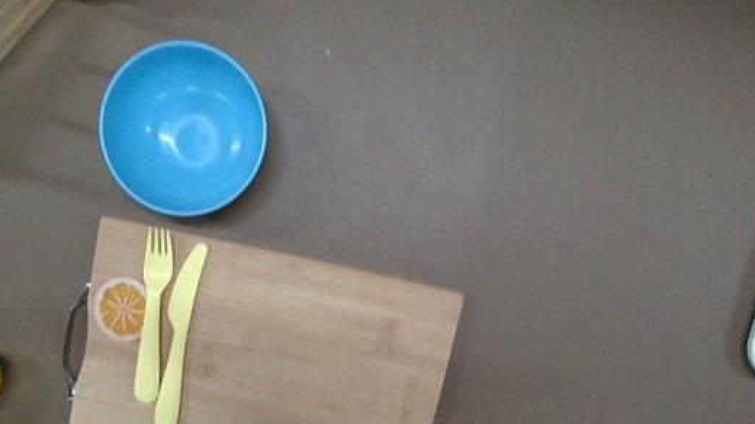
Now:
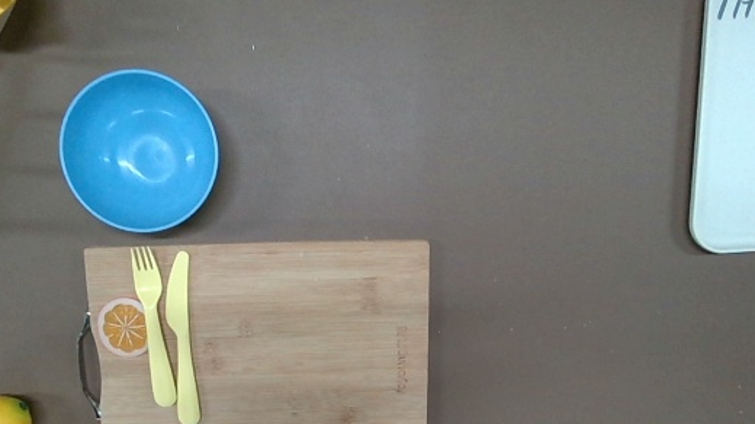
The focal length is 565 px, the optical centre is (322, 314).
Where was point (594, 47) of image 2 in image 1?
[685, 133]
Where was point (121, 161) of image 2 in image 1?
[162, 135]
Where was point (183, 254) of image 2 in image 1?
[202, 247]
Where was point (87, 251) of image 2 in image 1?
[104, 220]
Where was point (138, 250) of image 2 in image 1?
[157, 231]
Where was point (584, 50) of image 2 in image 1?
[673, 133]
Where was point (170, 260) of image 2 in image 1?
[187, 250]
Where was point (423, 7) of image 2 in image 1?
[513, 52]
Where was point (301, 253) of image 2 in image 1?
[326, 275]
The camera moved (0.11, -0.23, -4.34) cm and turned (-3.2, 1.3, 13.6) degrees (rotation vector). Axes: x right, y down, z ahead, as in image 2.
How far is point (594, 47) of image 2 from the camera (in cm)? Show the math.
In image 1: (685, 133)
Lens distortion: small
With the camera's turn undone = (685, 133) rotated by (3.2, -1.3, -13.6) degrees = (619, 20)
Shift in y = 20 - 47 = -27 px
Pixels from centre = 20 - 314 = -294 px
Depth = (focal length · move down - pixels from centre · move ahead) / shift = (565 · (-0.23) - (-294) · (-4.34)) / (-27) = (-129.95 - 1275.96) / (-27) = -1405.91 / (-27) = 52.1 cm
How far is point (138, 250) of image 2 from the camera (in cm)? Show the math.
In image 1: (157, 231)
Lens distortion: small
With the camera's turn undone = (157, 231) rotated by (3.2, -1.3, -13.6) degrees = (123, 242)
Shift in x = 123 - 138 = -15 px
Pixels from centre = 123 - 322 = -199 px
Depth = (focal length · move right - pixels from centre · move ahead) / shift = (565 · 0.11 - (-199) · (-4.34)) / (-15) = (62.15 - 863.66) / (-15) = -801.51 / (-15) = 53.4 cm
